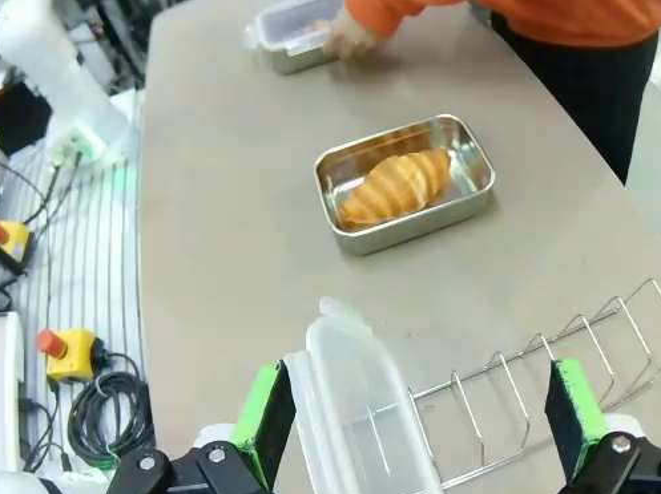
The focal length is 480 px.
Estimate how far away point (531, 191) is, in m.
0.516
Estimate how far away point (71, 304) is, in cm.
75.5
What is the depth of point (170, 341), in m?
0.523
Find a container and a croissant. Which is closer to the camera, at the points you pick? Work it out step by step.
Container: pixel (343, 165), depth ≈ 57.9 cm
Croissant: pixel (403, 183), depth ≈ 51.5 cm
Comparison: 51.5 < 57.9
Closer: croissant
